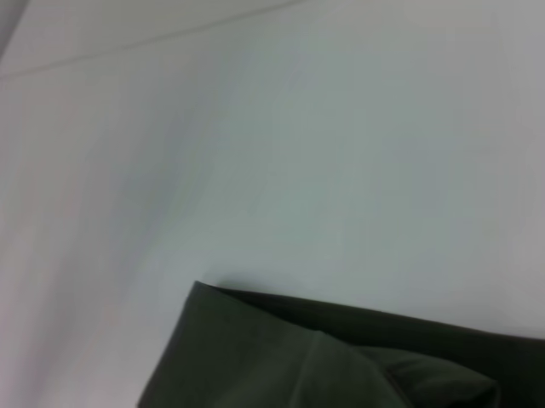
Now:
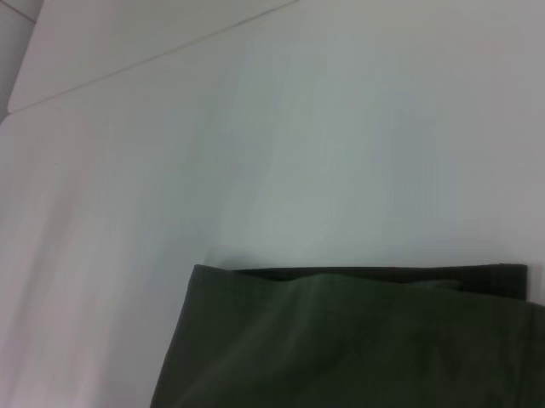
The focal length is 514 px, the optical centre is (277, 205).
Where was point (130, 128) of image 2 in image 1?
[131, 114]
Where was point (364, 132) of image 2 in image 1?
[406, 153]
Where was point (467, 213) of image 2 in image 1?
[531, 268]
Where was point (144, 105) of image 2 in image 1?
[149, 90]
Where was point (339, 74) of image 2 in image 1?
[379, 83]
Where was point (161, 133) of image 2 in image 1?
[165, 124]
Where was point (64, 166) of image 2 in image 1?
[53, 146]
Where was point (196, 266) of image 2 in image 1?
[196, 283]
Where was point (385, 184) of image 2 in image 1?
[428, 217]
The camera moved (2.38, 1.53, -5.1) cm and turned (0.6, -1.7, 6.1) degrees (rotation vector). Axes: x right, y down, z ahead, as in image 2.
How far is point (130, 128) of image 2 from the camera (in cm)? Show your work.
Same point in image 1: (131, 114)
Lens distortion: small
Corrected for the turn = (131, 114) rotated by (-0.6, 1.7, -6.1) degrees = (139, 135)
Parallax in x = 139 - 130 = 9 px, too small to triangulate
Estimated depth ~ 60.1 cm
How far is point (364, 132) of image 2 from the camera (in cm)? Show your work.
Same point in image 1: (406, 153)
Lens distortion: small
Corrected for the turn = (406, 153) rotated by (-0.6, 1.7, -6.1) degrees = (416, 144)
Parallax in x = 416 - 364 = 52 px
Pixels from centre = 416 - 277 = 139 px
Depth = (focal length * move right - pixels from centre * move ahead) / parallax = (514 * 2.38 - 139 * (-5.1)) / 52 = (1223.32 - (-708.9)) / 52 = 1932.22 / 52 = 37.2 cm
